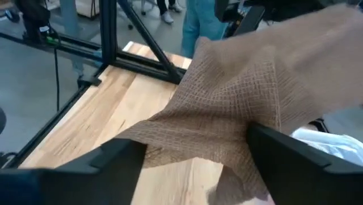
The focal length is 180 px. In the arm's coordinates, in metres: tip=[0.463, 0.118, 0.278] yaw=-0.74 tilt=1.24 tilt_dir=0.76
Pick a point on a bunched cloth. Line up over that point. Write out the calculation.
Bunched cloth: pixel (227, 96)
Spot straight below the gripper: (198, 132)
Gap right in the picture ≈ 0.009 m
Gap up in the picture ≈ 0.004 m
Picture right, in the arm's axes = (cos(yaw), sin(yaw)) = (cos(-0.74), sin(-0.74)) = (0.738, -0.674)
Picture up, in the arm's axes = (-sin(yaw), cos(yaw)) = (0.674, 0.738)
Move = gap right × picture right + gap up × picture up = 0.009 × (0.738, -0.674) + 0.004 × (0.674, 0.738) = (0.009, -0.003) m
Goal = tip + move = (0.463, 0.118) + (0.009, -0.003) = (0.472, 0.115) m
Distance to move = √(0.009² + (-0.003)²) = 0.009 m
Lined up before moving (within 0.02 m)? 0.009 < 0.02, so yes
